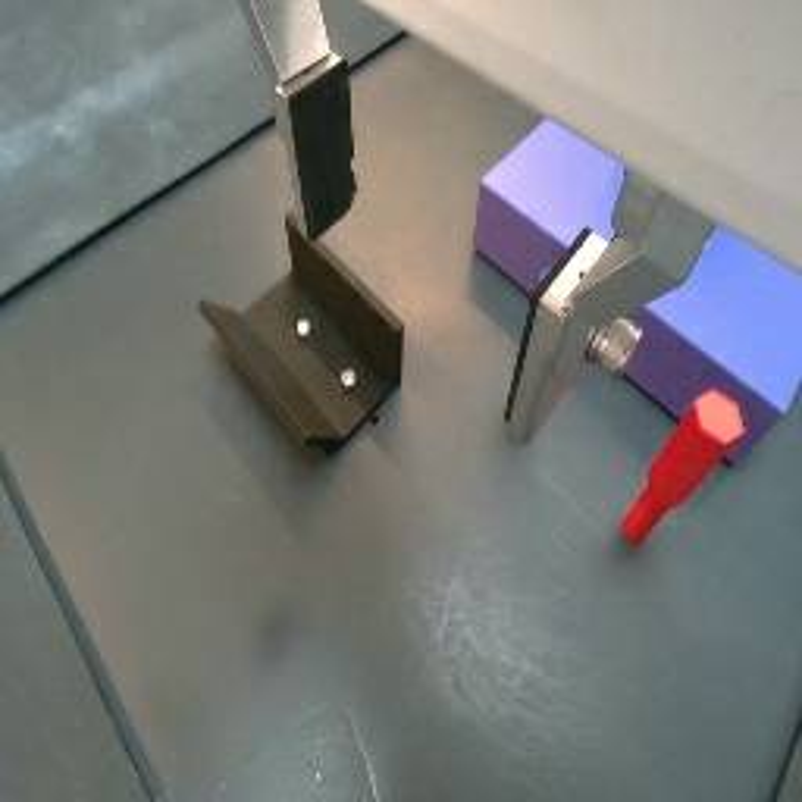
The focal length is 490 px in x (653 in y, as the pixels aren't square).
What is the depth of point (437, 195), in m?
0.450
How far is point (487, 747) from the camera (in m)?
0.258
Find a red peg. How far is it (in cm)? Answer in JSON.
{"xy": [715, 421], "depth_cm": 22.7}
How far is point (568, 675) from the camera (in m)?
0.273
